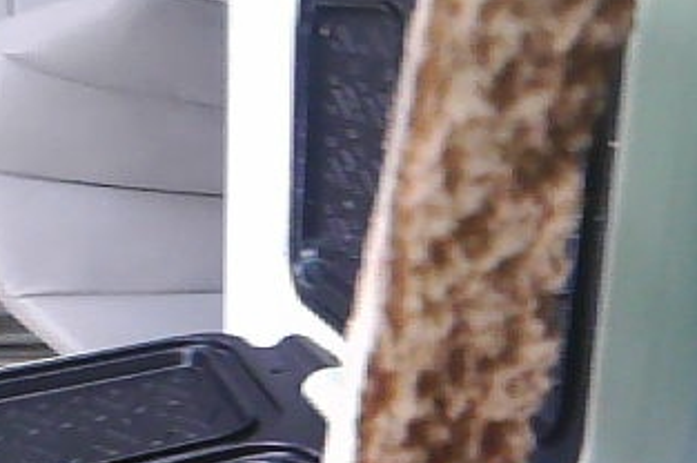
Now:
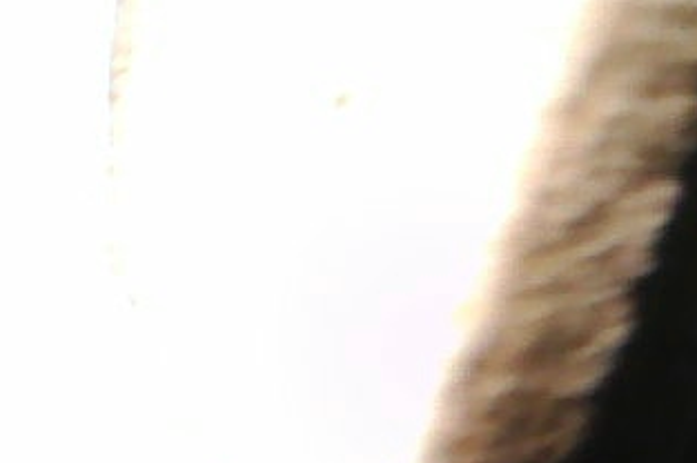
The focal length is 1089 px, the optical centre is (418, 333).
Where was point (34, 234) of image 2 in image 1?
[258, 290]
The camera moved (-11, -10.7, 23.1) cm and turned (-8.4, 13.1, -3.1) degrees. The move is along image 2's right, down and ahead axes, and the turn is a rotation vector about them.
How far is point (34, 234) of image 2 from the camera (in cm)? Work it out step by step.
In image 1: (258, 290)
Lens distortion: small
With the camera's turn undone = (258, 290) rotated by (8.4, -13.1, 3.1) degrees = (-8, 103)
Parallax in y = 103 − 234 = -131 px
Pixels from centre = 103 − 333 = -230 px
Depth = (focal length × move down − pixels from centre × move ahead) / parallax = (1089 × (-10.7) − (-230) × 23.1) / (-131) = (-11652.3 − (-5313)) / (-131) = -6339.3 / (-131) = 48.4 cm
